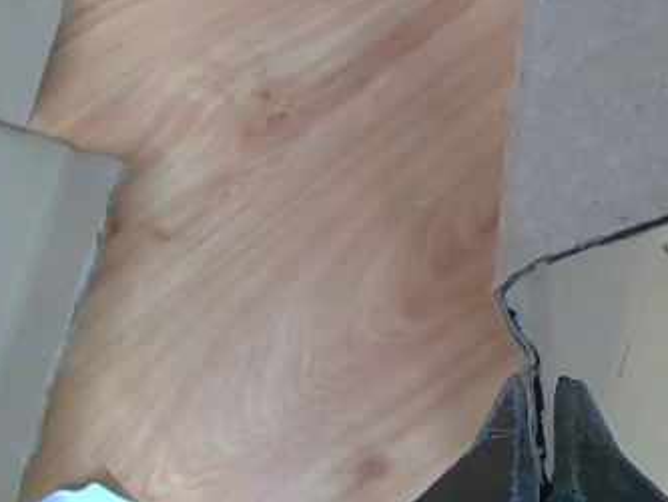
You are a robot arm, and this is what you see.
The spot at pixel x=167, y=193 sits 0.416 metres from the camera.
Looking through the camera, the spot at pixel x=285, y=25 is about 0.416 metres away.
From the viewpoint of this photo, the spot at pixel x=211, y=406 is 0.411 metres away.
